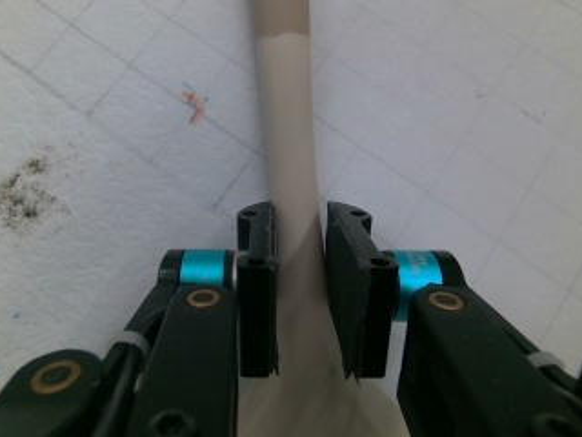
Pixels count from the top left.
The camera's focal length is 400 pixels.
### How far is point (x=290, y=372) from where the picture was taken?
9.1 centimeters

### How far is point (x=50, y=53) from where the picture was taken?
11.5 centimeters

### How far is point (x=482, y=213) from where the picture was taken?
11.9 centimeters

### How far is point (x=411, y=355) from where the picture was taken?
7.2 centimeters

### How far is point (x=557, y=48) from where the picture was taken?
13.0 centimeters

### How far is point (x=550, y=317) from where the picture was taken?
11.5 centimeters

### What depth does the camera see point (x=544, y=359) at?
6.4 centimeters

